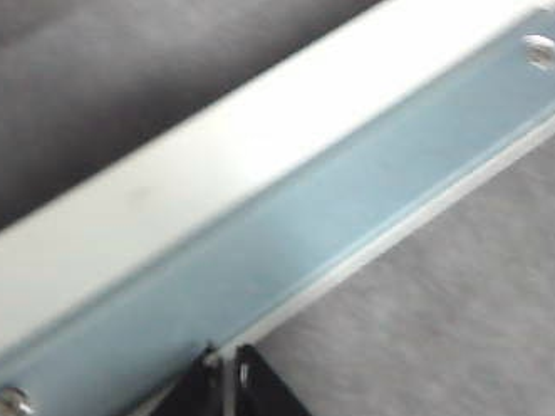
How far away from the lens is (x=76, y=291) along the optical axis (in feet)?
0.421

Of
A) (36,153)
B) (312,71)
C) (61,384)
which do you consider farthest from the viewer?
(36,153)

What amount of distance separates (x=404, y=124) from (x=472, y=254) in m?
0.057

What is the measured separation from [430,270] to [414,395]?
0.097ft

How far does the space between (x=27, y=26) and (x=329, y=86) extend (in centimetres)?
8.3

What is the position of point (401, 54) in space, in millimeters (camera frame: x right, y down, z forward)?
(25, -31, 152)

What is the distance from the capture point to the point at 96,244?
131 millimetres

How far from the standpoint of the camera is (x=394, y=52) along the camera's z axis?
5.98 inches

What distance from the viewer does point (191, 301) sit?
130 mm

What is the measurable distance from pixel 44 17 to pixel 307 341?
0.102 meters

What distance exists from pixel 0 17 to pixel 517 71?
0.121 metres

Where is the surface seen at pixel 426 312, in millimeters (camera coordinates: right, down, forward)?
(35, 25, 185)

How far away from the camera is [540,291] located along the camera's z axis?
7.55 inches

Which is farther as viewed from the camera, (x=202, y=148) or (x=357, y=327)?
(x=357, y=327)

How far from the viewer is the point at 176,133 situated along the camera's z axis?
140 millimetres

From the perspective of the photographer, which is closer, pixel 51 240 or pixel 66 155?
pixel 51 240

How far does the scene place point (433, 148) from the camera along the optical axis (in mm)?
145

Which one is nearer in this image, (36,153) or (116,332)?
(116,332)

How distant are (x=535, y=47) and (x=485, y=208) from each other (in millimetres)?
50

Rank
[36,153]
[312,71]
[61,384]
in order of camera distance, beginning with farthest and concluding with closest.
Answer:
[36,153]
[312,71]
[61,384]

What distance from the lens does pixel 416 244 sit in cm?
18.8

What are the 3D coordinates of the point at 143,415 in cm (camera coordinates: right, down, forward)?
(-2.2, 3.4, 12.4)

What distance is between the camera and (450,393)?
0.181 m
